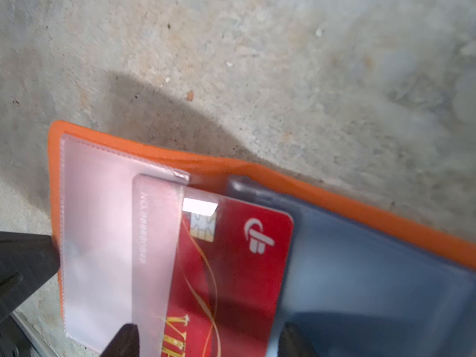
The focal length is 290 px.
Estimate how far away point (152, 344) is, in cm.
11.8
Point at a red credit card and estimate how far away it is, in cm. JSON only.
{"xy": [233, 240], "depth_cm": 9.0}
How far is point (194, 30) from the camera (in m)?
0.10
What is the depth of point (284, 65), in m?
0.09
